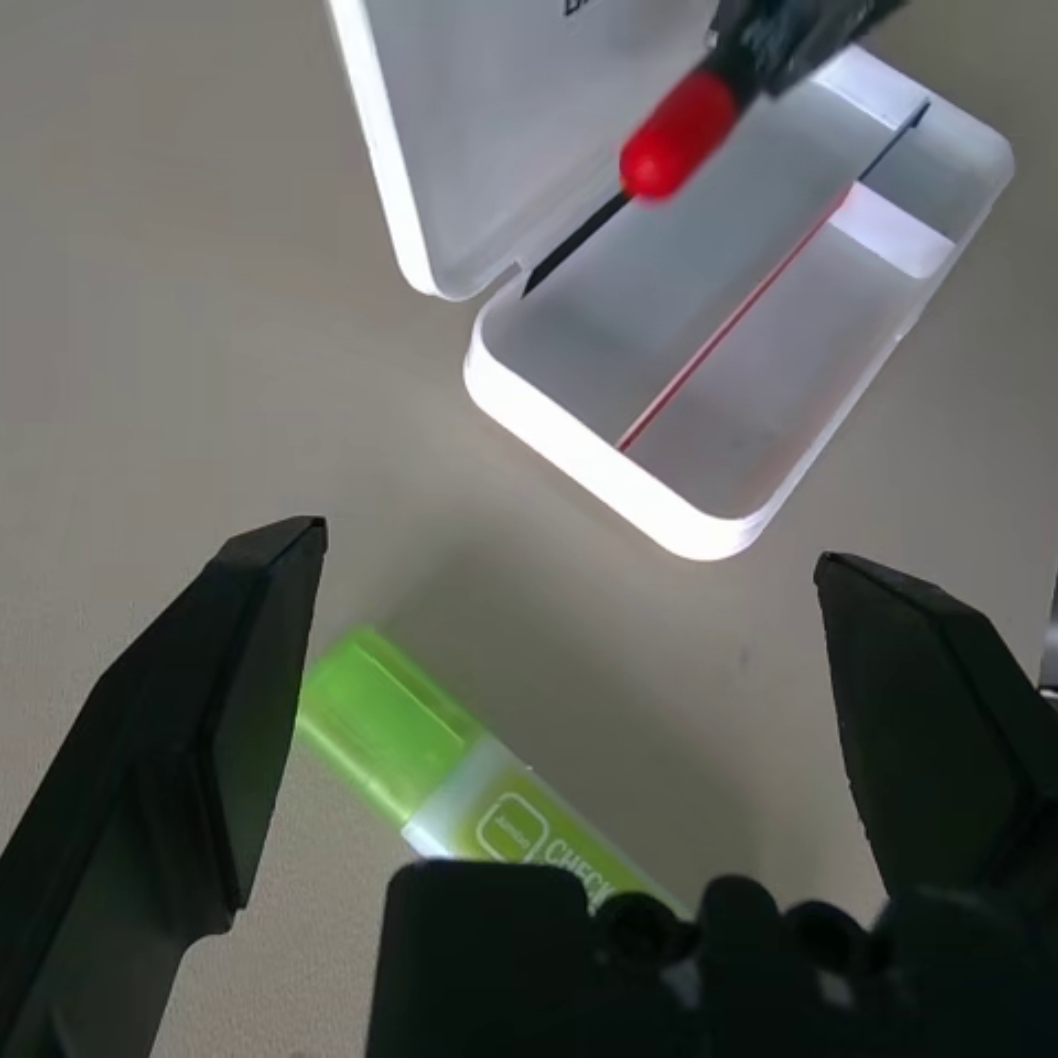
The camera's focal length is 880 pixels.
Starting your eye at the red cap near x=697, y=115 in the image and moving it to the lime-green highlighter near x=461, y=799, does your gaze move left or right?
left
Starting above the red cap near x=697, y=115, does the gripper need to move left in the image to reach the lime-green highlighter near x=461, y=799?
yes
